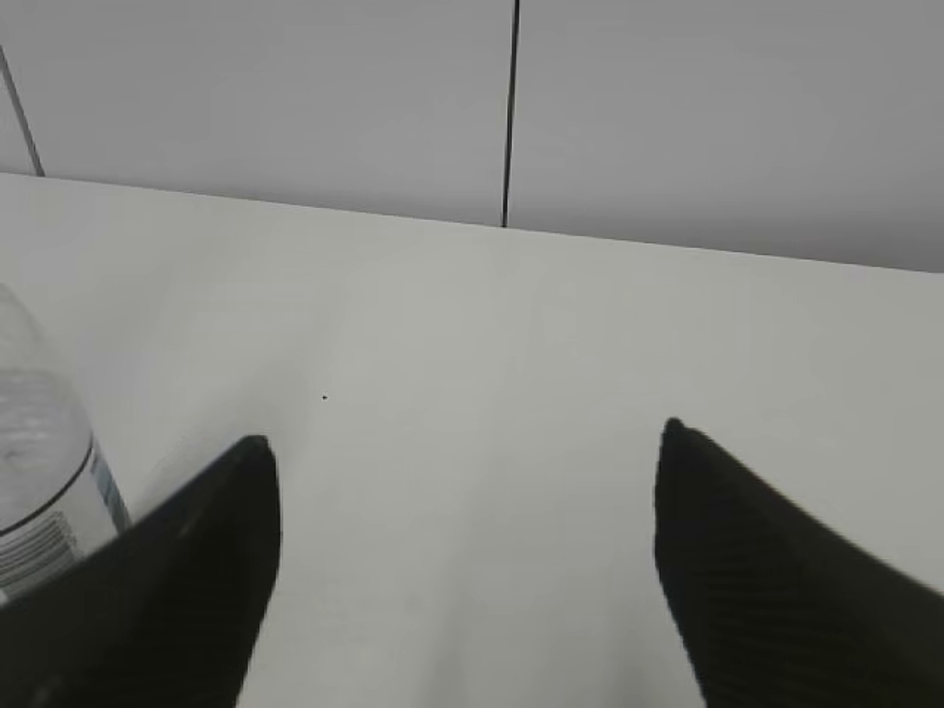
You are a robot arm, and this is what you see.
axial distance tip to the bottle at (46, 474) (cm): 8
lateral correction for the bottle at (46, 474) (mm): 119 to the left
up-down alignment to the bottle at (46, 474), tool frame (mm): 51 down
